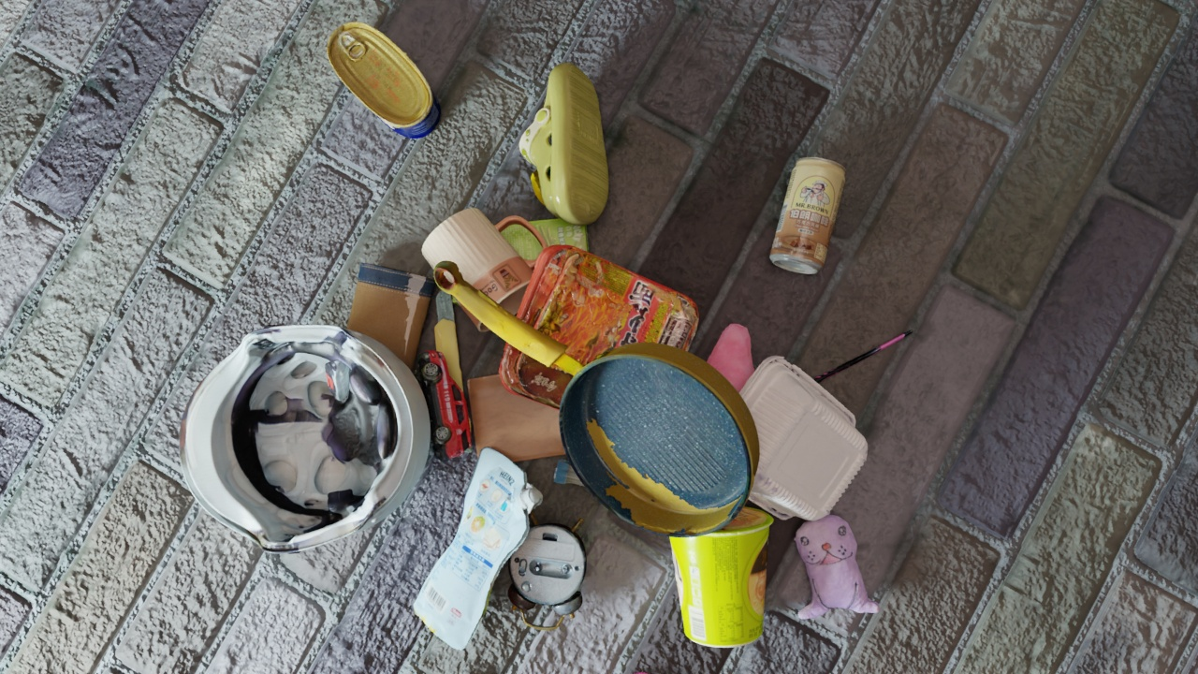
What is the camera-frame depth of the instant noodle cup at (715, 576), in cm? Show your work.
Opposite edges: (744, 507), (744, 644)
True size across the line of sight ≈ 14.2 cm
Size in the image = 644 - 507 = 137 px
Focal length ≈ 860 px
Depth = focal length × true size / size in the image = 860 × 14.2 / 137 = 89.1 cm
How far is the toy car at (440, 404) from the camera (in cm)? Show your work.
Opposite edges: (432, 350), (458, 457)
True size across the line of sight ≈ 11.9 cm
Size in the image = √((458 - 432)² + (457 - 350)²) = 110 px
Depth = focal length × true size / size in the image = 860 × 11.9 / 110 = 93.0 cm
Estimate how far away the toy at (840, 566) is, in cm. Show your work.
Opposite edges: (830, 513), (830, 610)
True size across the line of sight ≈ 10.1 cm
Size in the image = 610 - 513 = 97 px
Depth = focal length × true size / size in the image = 860 × 10.1 / 97 = 89.5 cm
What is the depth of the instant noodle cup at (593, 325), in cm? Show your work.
Opposite edges: (527, 288), (689, 349)
True size across the line of sight ≈ 18.3 cm
Size in the image = √((689 - 527)² + (349 - 288)²) = 173 px
Depth = focal length × true size / size in the image = 860 × 18.3 / 173 = 91.0 cm
